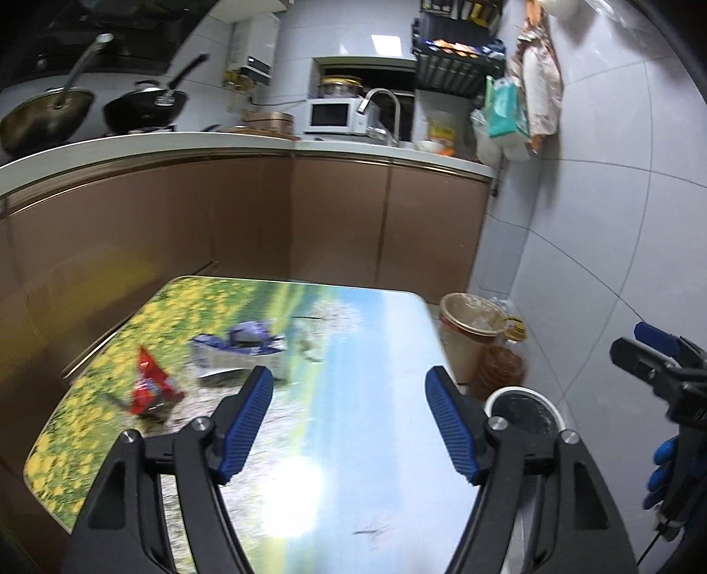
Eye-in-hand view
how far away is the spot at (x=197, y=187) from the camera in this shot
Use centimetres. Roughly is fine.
60cm
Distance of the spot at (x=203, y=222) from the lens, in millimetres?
661mm
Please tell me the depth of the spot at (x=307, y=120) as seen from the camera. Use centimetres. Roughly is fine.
149cm
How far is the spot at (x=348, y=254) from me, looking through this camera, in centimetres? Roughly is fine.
130cm
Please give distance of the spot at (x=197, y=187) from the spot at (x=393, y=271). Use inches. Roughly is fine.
37in
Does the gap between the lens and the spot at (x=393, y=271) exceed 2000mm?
nope
